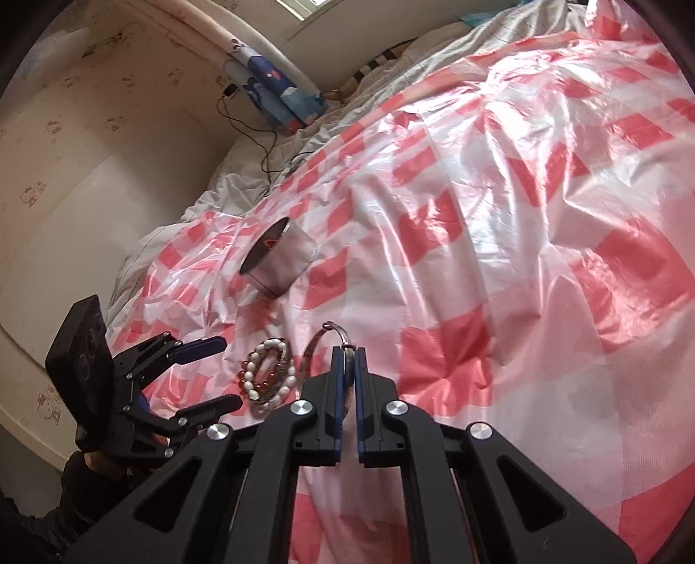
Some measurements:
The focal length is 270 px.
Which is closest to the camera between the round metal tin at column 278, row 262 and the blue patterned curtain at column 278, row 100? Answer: The round metal tin is the nearer one.
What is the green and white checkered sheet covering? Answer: The sheet is red and white; it covers a bed-like surface.
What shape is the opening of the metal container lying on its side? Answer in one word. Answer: Round
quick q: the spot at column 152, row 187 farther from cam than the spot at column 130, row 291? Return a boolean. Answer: true
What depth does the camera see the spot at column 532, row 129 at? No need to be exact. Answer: The camera is 16 cm from the spot at column 532, row 129.
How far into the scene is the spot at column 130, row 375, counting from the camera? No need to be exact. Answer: The spot at column 130, row 375 sits about 17 cm away.
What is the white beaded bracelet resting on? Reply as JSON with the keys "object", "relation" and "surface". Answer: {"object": "white beaded bracelet", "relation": "on", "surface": "checkered plastic sheet"}
